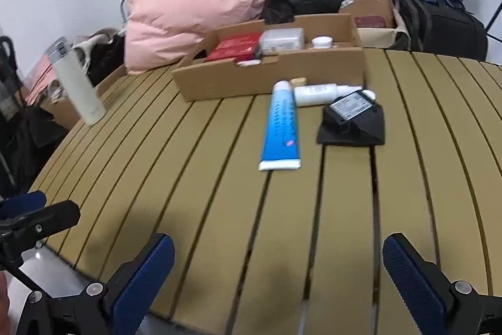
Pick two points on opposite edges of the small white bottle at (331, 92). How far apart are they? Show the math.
Actual size: about 8.6 cm
Endpoints: (294, 97), (356, 90)
Size in pixels = sqrt((356 - 294)^2 + (97 - 90)^2) = 62 px
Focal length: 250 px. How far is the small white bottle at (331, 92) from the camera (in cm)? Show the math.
Distance from the camera = focal length * actual size / size in pixels = 250 * 8.6 / 62 = 34.7 cm
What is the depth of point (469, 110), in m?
0.289
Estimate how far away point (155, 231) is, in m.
0.247
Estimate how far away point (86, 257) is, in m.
0.230
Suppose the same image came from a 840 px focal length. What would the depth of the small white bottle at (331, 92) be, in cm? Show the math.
Distance from the camera = focal length * actual size / size in pixels = 840 * 8.6 / 62 = 116.5 cm
